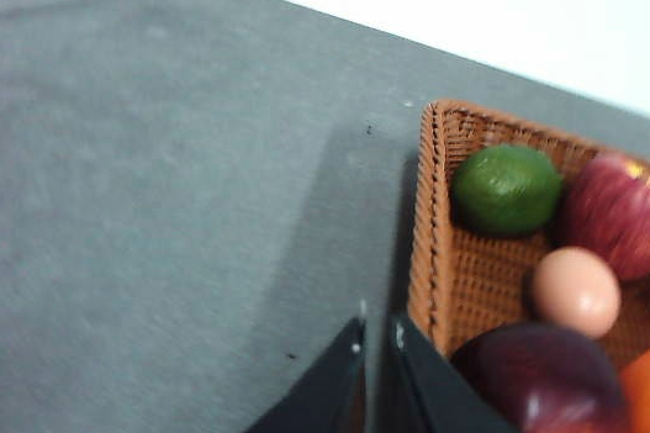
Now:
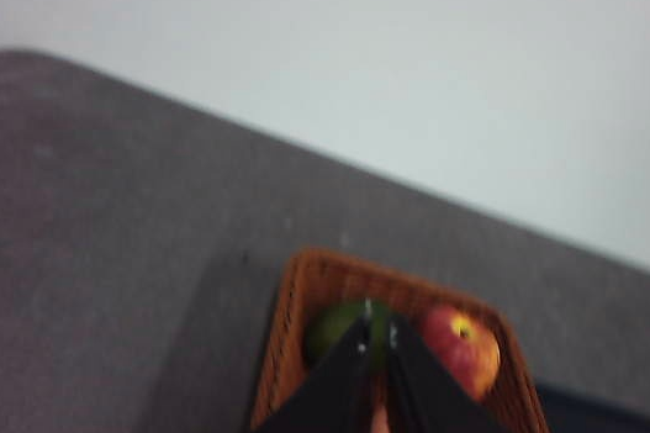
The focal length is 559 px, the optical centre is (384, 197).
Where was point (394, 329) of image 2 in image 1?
on the gripper
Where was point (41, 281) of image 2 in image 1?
[168, 135]
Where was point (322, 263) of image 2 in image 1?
[461, 110]
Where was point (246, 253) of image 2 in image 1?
[369, 125]
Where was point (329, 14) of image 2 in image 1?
out of view
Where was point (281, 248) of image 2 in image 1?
[405, 123]
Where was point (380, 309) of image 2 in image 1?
[535, 154]
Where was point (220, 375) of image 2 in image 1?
[360, 226]
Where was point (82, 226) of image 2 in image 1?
[202, 93]
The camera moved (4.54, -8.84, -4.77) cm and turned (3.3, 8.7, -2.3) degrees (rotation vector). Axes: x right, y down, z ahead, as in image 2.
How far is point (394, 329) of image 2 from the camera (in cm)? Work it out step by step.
In image 1: it moves with the camera, so can't triangulate
Depth by eye ≈ 12.0 cm
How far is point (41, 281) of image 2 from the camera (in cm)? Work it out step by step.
In image 1: (168, 135)
Lens distortion: small
Corrected for the turn = (168, 135) rotated by (-3.3, -8.7, 2.3) degrees = (67, 153)
Parallax in y = 153 − 281 = -128 px
Pixels from centre = 153 − 197 = -44 px
Depth = (focal length × move down − pixels from centre × move ahead) / parallax = (559 × (-8.84) − (-44) × (-4.77)) / (-128) = (-4941.56 − 209.88) / (-128) = -5151.44 / (-128) = 40.2 cm
